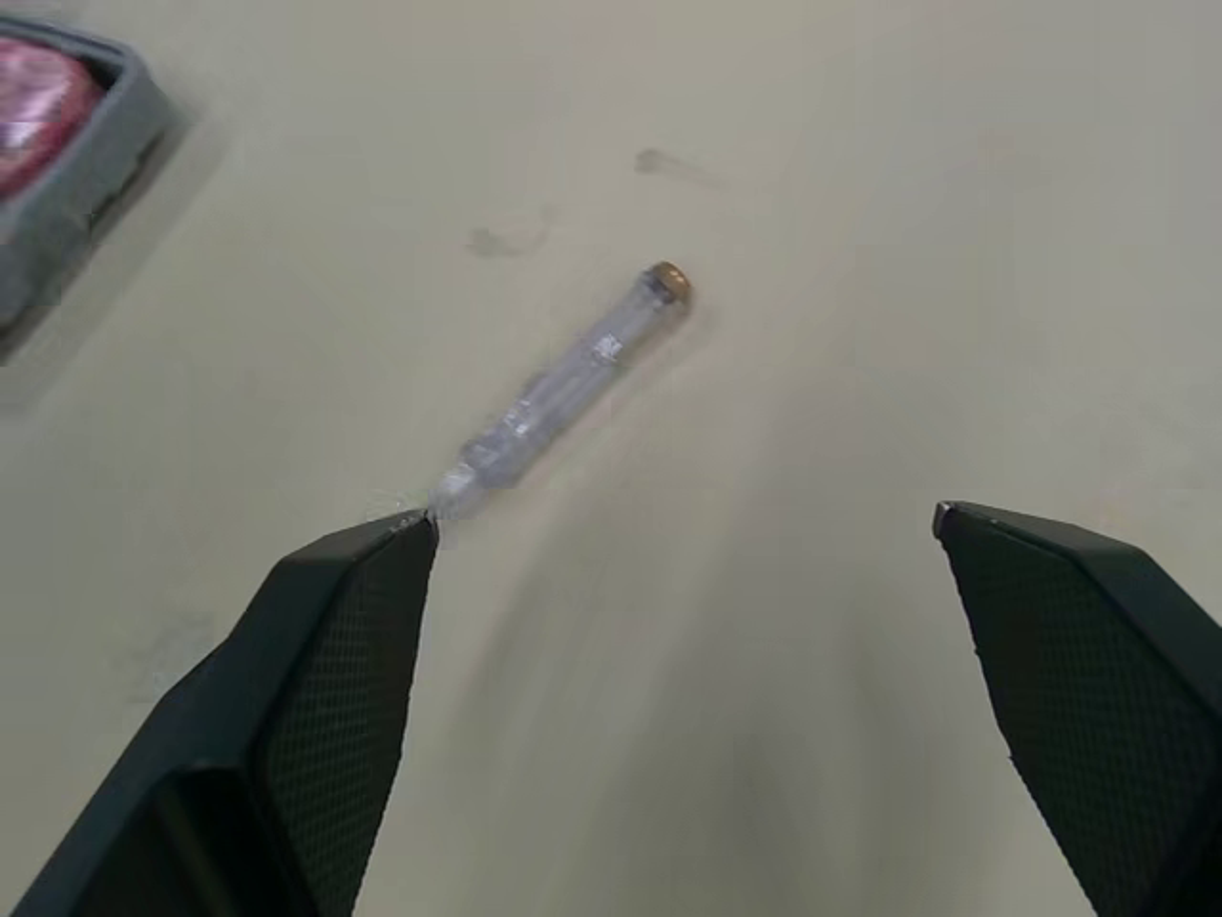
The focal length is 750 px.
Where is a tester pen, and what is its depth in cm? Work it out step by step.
Pixel: (568, 388)
Edge pixels: (537, 374), (580, 417)
Span in pixels = √((580 − 537)² + (417 − 374)²) = 61 px
True span ≈ 1.6 cm
Depth = focal length × true span ÷ span in pixels = 750 × 1.6 ÷ 61 = 19.7 cm
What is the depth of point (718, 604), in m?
0.17
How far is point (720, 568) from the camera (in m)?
0.17
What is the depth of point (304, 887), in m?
0.06
